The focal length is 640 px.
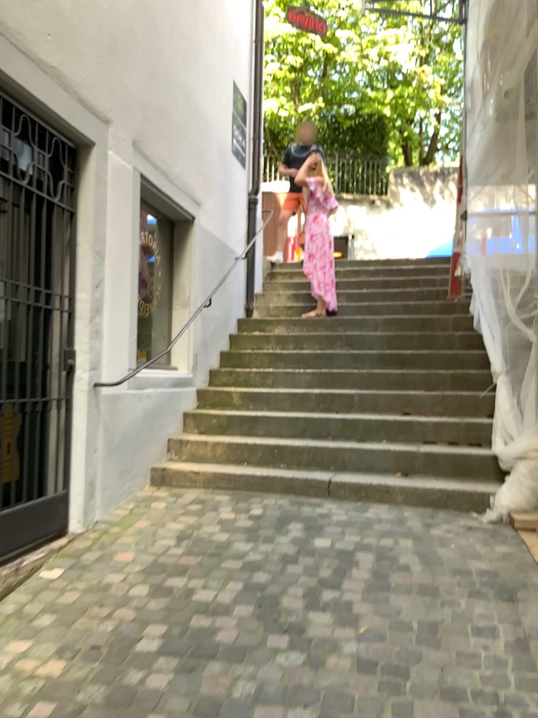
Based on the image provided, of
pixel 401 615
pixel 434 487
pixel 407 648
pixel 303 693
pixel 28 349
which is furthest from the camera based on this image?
pixel 434 487

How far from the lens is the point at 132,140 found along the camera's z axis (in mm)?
4089

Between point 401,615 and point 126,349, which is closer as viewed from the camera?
point 401,615

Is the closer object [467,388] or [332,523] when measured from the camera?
[332,523]

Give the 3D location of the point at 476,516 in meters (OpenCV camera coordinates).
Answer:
(1.16, 0.88, 3.58)

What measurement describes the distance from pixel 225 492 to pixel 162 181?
2.28m

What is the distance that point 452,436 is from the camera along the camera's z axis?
446 centimetres

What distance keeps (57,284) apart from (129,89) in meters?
1.40

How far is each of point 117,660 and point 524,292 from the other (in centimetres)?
303

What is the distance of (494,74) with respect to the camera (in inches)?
153

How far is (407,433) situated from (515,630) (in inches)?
86.4

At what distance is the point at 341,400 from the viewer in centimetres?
498

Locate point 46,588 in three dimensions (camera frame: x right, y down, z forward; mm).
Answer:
(-985, 1015, 2843)

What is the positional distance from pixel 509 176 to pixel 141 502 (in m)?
2.95

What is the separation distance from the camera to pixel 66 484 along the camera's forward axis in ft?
11.5

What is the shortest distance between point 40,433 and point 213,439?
161cm

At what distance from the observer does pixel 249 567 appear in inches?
118

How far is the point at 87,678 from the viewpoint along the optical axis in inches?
86.2

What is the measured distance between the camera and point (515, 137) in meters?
3.72

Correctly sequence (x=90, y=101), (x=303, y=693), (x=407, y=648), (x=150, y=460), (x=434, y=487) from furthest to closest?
1. (x=150, y=460)
2. (x=434, y=487)
3. (x=90, y=101)
4. (x=407, y=648)
5. (x=303, y=693)

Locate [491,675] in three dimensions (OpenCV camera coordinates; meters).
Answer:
(0.75, 1.06, 2.15)

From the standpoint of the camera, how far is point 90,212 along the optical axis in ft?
11.7
